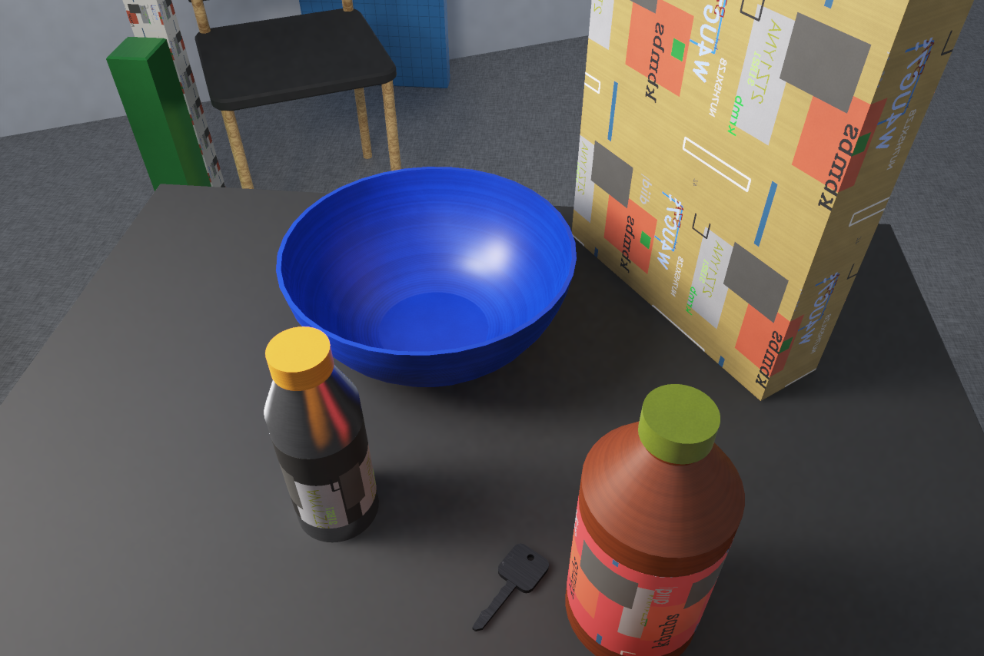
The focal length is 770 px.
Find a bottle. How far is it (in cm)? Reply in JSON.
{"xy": [319, 437], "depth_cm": 37.5}
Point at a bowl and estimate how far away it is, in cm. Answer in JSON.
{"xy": [427, 273], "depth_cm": 59.3}
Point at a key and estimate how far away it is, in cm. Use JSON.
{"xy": [515, 578], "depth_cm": 42.0}
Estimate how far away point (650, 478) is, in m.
0.307
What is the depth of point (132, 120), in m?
1.652
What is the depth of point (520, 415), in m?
0.505
